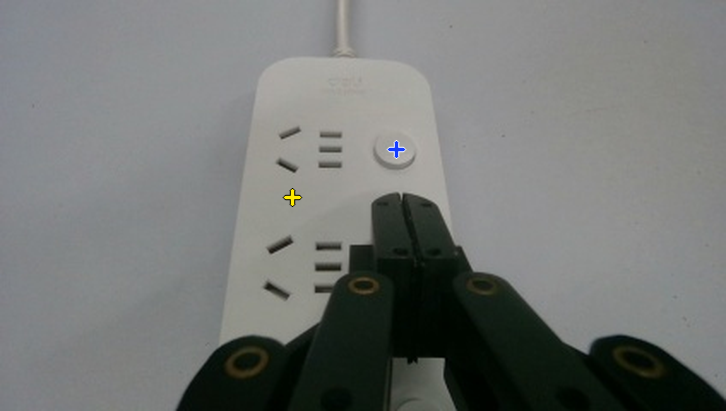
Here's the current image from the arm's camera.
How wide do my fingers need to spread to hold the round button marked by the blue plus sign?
0.014 m
